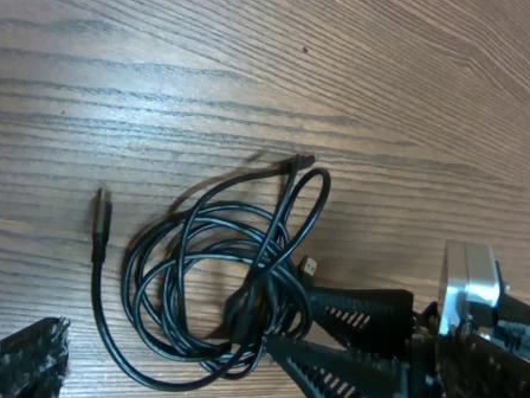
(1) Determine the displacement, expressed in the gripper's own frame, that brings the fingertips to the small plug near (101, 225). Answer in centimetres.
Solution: left 9 centimetres, then down 4 centimetres, then forward 13 centimetres
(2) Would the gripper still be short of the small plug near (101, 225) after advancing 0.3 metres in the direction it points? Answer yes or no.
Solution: no
